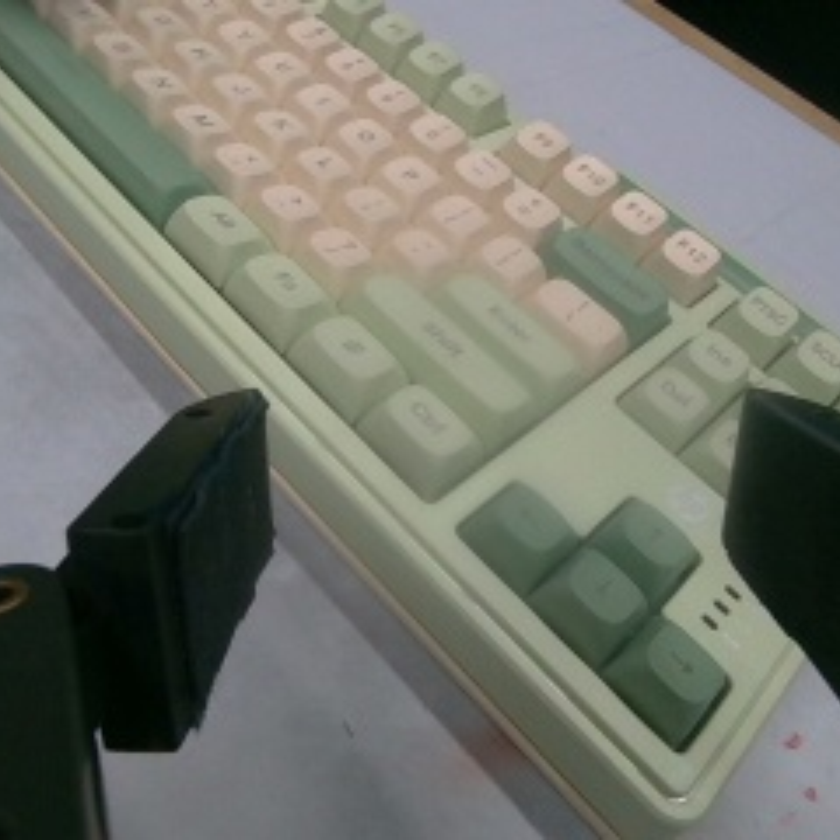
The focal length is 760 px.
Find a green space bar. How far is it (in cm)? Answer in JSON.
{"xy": [134, 155], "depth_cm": 18.6}
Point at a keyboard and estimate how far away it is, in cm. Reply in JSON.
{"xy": [362, 236], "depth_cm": 19.3}
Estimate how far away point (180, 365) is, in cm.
17.7
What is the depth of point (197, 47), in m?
0.221
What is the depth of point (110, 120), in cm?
19.1
